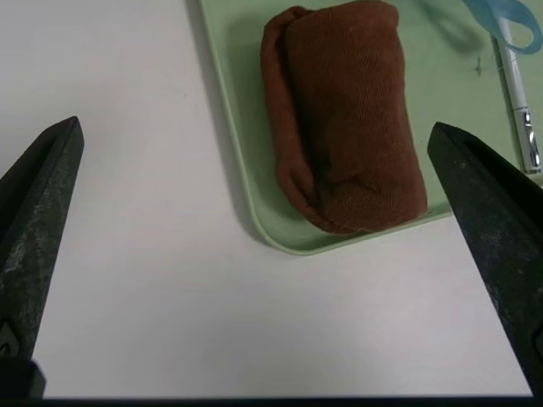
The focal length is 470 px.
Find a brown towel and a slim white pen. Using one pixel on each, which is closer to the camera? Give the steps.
Brown towel: at (332, 62), depth ≈ 24.6 cm
Slim white pen: at (523, 116), depth ≈ 32.4 cm
Depths: 24.6 < 32.4
Answer: brown towel
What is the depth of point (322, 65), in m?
0.25
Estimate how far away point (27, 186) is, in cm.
9.6
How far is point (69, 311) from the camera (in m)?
0.27
